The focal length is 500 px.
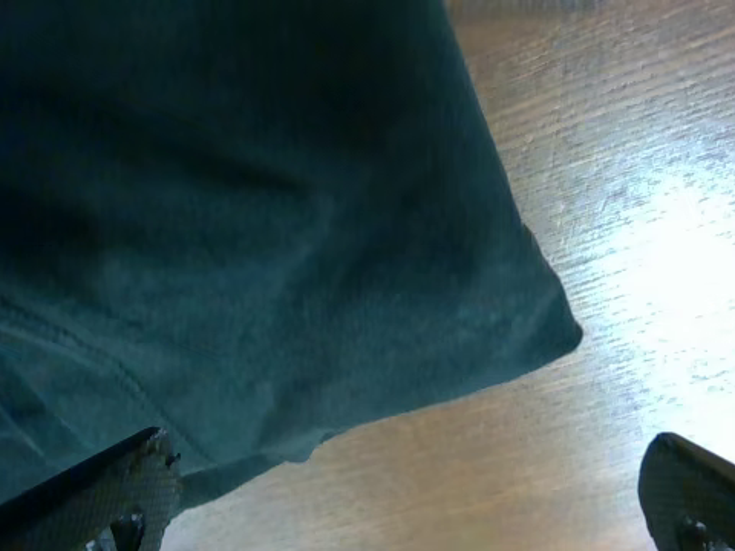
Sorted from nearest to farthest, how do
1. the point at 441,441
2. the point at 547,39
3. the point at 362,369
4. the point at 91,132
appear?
the point at 547,39 < the point at 91,132 < the point at 362,369 < the point at 441,441

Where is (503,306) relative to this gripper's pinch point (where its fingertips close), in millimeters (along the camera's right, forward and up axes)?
(37, 67, 24)

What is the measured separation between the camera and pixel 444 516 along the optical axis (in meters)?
0.224

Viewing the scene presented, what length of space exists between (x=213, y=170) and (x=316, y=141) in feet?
0.106

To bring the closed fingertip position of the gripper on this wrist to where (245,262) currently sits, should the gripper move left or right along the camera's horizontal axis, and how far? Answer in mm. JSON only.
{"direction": "left", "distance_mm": 46}

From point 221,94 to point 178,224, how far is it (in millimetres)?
42

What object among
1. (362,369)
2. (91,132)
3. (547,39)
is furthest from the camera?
(362,369)

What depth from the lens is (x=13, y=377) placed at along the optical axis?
19.2cm

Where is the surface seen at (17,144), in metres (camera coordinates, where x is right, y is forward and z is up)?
(-0.102, 0.153, 0.038)

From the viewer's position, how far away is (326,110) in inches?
5.56

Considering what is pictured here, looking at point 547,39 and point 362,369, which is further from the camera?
point 362,369

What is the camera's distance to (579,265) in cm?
16.0

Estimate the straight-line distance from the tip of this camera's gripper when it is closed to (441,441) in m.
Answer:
0.114

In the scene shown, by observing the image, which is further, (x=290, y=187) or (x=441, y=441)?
(x=441, y=441)

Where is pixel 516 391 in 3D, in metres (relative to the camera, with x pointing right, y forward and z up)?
(0.057, 0.187, -0.044)

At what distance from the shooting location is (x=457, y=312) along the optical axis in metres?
0.163

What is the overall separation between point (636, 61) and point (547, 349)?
0.096 meters

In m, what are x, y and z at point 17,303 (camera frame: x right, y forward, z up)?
(-0.116, 0.175, -0.010)

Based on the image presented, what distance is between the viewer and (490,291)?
0.159 meters

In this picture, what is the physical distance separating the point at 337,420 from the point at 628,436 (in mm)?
119

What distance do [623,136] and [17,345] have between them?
214mm

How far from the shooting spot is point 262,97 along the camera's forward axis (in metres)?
0.141

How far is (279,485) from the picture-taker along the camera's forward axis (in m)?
0.219

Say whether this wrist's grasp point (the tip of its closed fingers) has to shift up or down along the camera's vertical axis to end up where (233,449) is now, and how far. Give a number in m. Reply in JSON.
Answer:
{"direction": "down", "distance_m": 0.034}

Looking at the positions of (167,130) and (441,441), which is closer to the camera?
(167,130)

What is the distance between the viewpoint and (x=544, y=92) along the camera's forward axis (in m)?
0.135
